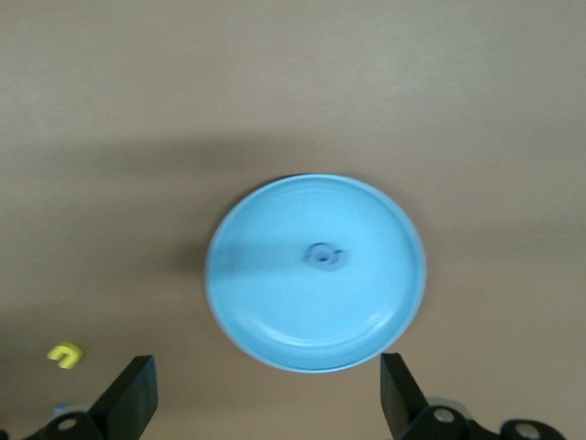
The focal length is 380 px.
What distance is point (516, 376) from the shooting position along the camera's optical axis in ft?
1.327

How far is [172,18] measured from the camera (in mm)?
313

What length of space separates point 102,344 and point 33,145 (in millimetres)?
209

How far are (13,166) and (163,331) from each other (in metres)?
0.211

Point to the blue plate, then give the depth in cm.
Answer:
[273,309], 37.8 cm

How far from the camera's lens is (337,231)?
35.6 cm

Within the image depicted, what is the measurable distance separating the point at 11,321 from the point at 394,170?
41.3cm

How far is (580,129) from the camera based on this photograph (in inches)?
13.15

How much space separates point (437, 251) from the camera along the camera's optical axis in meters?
0.366

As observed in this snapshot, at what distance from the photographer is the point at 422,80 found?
0.325 metres

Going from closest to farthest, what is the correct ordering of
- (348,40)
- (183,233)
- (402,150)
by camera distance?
(348,40) → (402,150) → (183,233)

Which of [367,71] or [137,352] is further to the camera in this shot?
[137,352]

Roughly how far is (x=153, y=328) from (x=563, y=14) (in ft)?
1.535

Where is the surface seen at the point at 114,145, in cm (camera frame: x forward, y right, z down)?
(34.2, -16.0, -6.7)

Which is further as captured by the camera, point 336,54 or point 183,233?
point 183,233

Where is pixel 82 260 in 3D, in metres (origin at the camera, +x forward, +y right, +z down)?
(0.372, -0.206, 0.040)

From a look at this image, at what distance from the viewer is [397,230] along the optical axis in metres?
0.346

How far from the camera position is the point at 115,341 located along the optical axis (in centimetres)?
39.7
